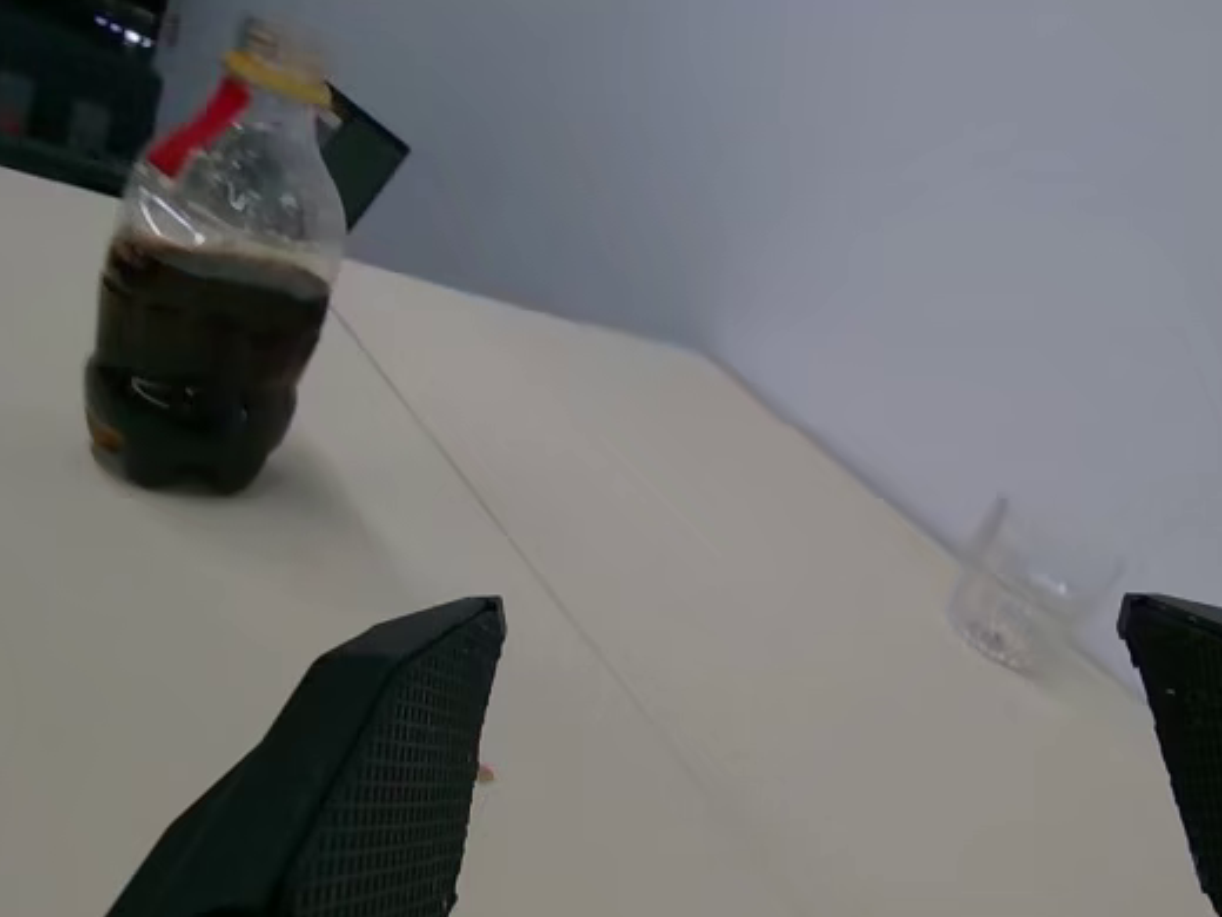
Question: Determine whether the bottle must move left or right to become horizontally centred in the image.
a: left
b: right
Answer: b: right

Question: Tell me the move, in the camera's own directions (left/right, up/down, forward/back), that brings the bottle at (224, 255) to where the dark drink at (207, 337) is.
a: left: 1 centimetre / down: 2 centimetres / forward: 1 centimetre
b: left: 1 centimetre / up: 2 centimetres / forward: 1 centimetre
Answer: a: left: 1 centimetre / down: 2 centimetres / forward: 1 centimetre

